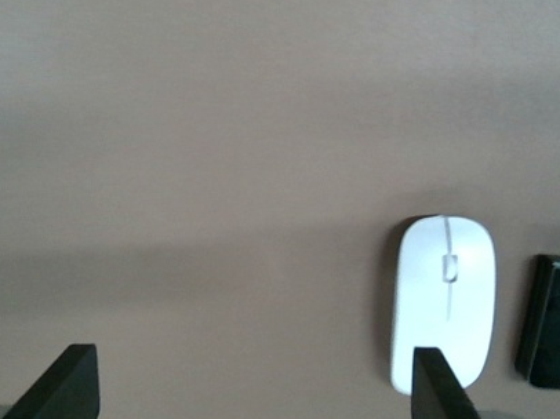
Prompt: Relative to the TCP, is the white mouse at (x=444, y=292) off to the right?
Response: Yes.

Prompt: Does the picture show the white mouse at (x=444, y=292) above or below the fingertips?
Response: The white mouse at (x=444, y=292) appears above the fingertips in the picture.

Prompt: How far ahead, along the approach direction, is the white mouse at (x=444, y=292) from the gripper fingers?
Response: About 5.2 in along the axis.

